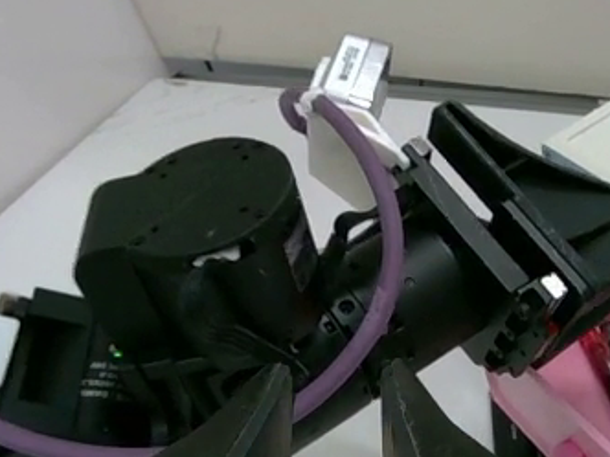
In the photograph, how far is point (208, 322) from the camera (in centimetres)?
21.8

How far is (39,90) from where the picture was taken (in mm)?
913

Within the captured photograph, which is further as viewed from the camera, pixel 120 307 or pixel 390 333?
pixel 390 333

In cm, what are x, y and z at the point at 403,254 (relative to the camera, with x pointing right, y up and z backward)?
(3.5, -0.9, -25.3)

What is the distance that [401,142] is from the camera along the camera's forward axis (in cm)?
75.5

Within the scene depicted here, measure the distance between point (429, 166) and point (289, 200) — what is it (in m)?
0.09

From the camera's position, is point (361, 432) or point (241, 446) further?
point (361, 432)

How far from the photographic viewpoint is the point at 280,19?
0.89m

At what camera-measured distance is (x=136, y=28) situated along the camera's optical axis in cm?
101.0

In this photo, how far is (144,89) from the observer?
40.18 inches

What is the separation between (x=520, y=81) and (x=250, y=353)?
62.2 cm

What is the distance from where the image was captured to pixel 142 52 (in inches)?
40.21

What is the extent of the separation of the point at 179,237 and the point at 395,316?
9.0cm

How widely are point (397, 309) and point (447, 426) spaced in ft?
0.52

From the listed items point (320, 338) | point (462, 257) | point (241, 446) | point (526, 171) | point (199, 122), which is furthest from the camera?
point (199, 122)

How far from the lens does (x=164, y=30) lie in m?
1.01

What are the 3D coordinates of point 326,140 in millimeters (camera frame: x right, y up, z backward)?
(9, 36, -308)

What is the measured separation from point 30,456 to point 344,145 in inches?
6.42

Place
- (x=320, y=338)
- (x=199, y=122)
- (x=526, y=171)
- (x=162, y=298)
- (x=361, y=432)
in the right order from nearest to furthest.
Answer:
(x=162, y=298) < (x=320, y=338) < (x=526, y=171) < (x=361, y=432) < (x=199, y=122)

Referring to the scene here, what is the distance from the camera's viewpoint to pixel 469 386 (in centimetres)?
50.7

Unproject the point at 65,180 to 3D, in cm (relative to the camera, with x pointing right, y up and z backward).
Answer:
(-28.3, 5.5, -89.3)

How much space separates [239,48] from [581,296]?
779 mm

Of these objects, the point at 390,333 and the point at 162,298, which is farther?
the point at 390,333
